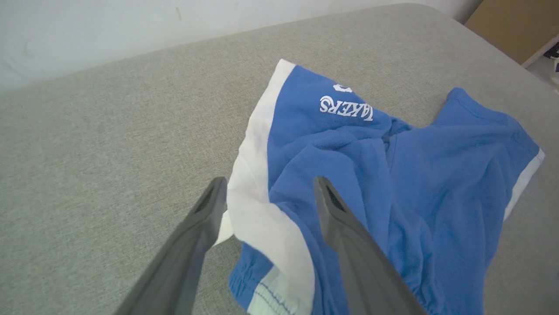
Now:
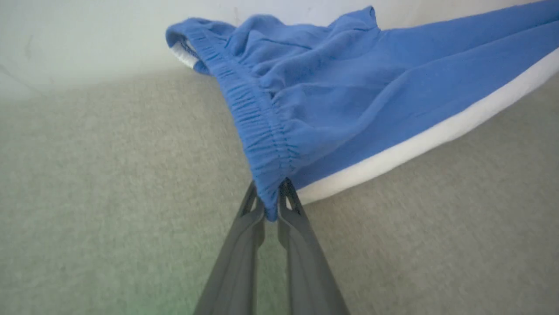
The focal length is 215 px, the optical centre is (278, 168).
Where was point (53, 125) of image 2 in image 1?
[57, 92]
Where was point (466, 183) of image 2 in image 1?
hidden
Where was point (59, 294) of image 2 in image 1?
[80, 164]
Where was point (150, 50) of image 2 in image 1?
[115, 38]
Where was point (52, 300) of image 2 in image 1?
[76, 166]
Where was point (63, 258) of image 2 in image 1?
[80, 150]
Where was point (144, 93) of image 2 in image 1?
[113, 68]
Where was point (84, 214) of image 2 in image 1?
[87, 131]
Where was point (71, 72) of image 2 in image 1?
[57, 61]
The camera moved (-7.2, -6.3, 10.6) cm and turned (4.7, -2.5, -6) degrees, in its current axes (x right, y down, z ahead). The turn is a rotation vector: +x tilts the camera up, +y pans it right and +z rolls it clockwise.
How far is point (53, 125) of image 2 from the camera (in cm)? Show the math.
Same point in image 1: (57, 92)
Lens distortion: too large to triangulate
Depth ≈ 15.0 cm
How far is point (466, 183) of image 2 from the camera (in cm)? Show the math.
Same point in image 1: hidden, so can't triangulate
Depth ≈ 14.8 cm
